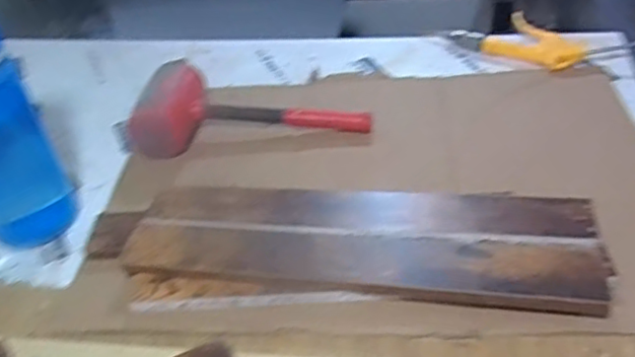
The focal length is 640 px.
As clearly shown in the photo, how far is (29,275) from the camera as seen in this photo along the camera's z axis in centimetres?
70.0

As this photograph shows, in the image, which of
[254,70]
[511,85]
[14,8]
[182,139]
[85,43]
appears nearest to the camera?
[182,139]

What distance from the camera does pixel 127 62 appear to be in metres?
1.042

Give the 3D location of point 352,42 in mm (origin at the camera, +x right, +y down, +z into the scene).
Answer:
(56, -217, 1023)

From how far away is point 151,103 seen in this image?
787mm

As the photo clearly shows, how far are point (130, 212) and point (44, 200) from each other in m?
0.097

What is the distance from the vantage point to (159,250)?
664mm

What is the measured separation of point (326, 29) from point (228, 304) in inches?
43.97

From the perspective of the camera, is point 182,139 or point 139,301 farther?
point 182,139

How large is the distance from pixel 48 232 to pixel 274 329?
32.3 cm

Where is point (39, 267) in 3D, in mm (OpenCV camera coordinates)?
(-311, 100, 709)

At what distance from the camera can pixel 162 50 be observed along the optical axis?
105.1cm

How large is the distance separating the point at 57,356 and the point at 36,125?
0.256m

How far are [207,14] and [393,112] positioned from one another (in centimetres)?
96.5

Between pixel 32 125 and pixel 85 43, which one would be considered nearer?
pixel 32 125

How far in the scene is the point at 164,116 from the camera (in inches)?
30.79

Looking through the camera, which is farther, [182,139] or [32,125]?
[182,139]

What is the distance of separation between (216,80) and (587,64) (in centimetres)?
54.0

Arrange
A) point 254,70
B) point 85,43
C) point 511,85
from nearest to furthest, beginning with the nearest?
1. point 511,85
2. point 254,70
3. point 85,43

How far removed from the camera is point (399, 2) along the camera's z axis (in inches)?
73.51

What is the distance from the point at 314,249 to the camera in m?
0.631

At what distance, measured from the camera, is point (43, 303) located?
66.5cm

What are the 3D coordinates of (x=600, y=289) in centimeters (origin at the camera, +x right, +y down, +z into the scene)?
(25.0, 9.8, 57.3)
